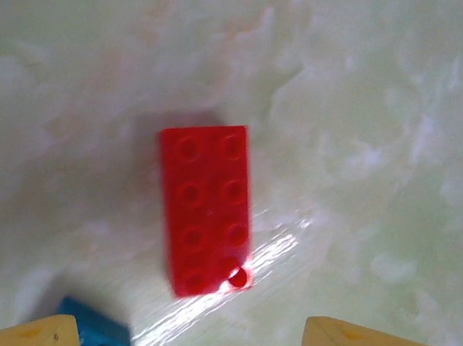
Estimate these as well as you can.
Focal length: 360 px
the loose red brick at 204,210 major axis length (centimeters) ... 6.2
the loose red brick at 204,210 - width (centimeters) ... 3.2
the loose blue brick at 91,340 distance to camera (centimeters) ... 13.0
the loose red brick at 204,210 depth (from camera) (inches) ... 5.1
